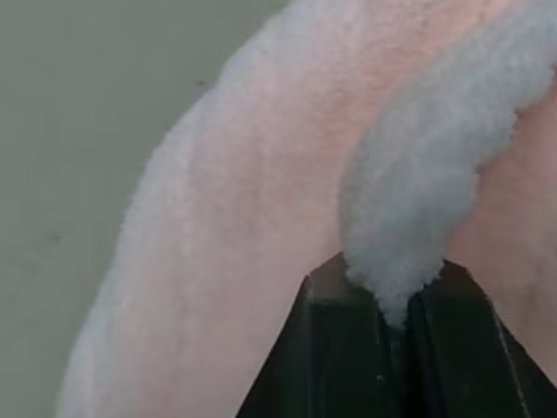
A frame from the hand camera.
Question: What's the depth to pixel column 405, row 41? Give it in meters. A rough figure will do.
Answer: 0.11 m

Question: what depth is pixel column 352, row 28 at
Give it in meters. A rough figure will do.
Answer: 0.11 m

Question: What's the camera's distance to pixel column 285, row 171? Give it in meters. A rough figure will do.
Answer: 0.11 m

Question: Say the depth of pixel column 244, row 213. Give it in meters. A rough figure will do.
Answer: 0.11 m

Question: How much is the distance from pixel column 352, row 238 to pixel column 285, row 171? Give it in meters. A rough figure will do.
Answer: 0.03 m

